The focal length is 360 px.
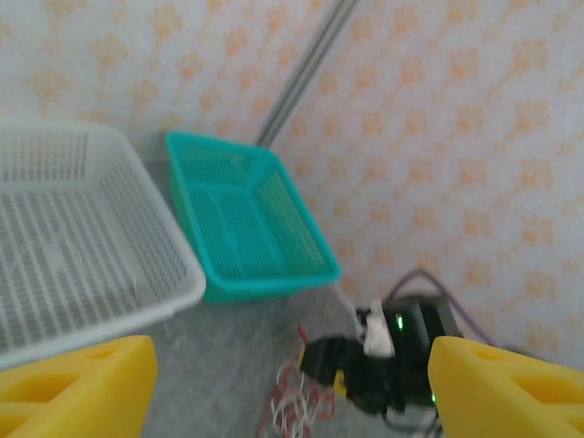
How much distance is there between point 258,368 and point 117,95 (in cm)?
49.1

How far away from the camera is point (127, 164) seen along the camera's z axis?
0.566 meters

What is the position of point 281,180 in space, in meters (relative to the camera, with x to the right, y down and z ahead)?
(-0.013, -0.086, 0.776)

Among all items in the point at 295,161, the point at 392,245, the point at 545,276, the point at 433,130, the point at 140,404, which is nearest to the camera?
the point at 140,404

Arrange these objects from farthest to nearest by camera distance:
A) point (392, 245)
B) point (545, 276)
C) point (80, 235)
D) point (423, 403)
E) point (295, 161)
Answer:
1. point (295, 161)
2. point (392, 245)
3. point (545, 276)
4. point (80, 235)
5. point (423, 403)

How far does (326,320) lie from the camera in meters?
0.694

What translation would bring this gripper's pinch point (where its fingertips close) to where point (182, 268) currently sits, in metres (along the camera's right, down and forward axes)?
(-0.144, 0.032, 0.397)

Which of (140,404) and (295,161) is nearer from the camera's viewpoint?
(140,404)

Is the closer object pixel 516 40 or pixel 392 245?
pixel 516 40

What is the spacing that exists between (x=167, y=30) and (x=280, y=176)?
1.143ft

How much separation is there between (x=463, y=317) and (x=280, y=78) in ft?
2.047

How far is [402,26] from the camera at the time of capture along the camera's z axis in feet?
2.196

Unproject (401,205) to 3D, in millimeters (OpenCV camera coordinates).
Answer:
(232, -29, 733)

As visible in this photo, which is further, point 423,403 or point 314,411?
point 314,411

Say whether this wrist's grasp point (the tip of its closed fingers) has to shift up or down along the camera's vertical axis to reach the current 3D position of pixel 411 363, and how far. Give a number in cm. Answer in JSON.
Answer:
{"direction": "down", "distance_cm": 12.3}

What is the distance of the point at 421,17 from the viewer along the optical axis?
2.119 feet

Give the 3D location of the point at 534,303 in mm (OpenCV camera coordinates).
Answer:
(423, 143, 610)

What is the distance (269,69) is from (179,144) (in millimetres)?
251

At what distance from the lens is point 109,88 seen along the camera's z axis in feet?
1.849

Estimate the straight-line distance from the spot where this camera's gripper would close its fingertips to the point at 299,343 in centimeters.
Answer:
56.1

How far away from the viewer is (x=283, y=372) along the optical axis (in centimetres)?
56.3

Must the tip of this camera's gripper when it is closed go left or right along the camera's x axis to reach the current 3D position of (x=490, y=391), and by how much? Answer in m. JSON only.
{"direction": "right", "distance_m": 0.037}

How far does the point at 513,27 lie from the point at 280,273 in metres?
0.574

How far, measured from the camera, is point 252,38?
662 millimetres

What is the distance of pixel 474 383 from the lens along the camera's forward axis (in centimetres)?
7.3

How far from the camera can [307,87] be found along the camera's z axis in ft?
2.698

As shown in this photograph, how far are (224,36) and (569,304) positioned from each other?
732mm
